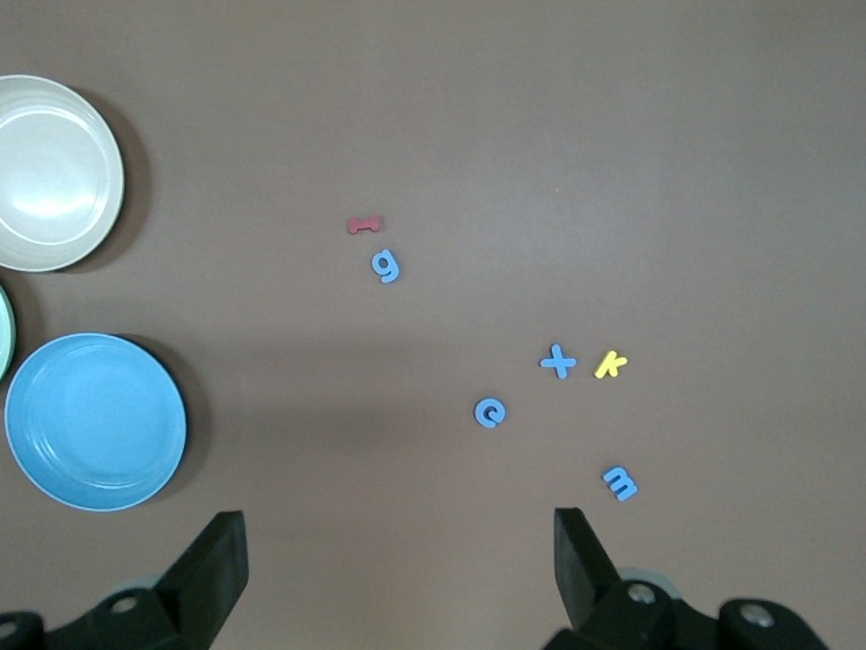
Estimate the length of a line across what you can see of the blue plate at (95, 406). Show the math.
Actual size ≈ 19.7 cm
Edge pixels: (95, 333), (95, 509)
Size in pixels = 509 - 333 = 176 px
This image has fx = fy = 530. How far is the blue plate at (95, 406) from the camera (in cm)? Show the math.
Distance = focal length × actual size / size in pixels = 530 × 19.7 / 176 = 59.3 cm
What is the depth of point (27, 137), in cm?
55.5
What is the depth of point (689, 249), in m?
0.554
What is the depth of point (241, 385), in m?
0.585
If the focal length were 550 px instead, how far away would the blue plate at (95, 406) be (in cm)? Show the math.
Distance = focal length × actual size / size in pixels = 550 × 19.7 / 176 = 61.6 cm
